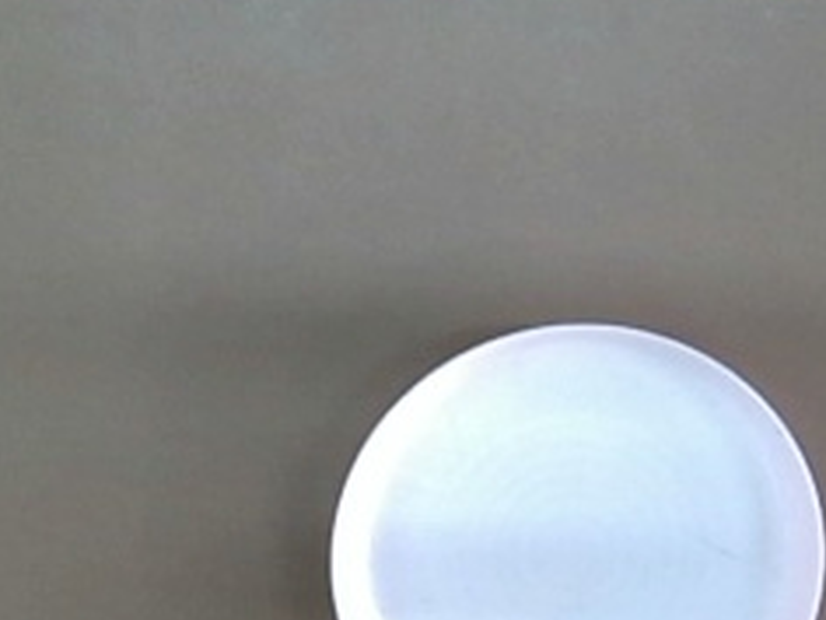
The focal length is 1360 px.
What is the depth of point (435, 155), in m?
0.493
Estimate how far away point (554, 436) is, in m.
0.512
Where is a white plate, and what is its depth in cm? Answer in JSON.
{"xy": [579, 523], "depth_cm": 52.1}
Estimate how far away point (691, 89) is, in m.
0.486
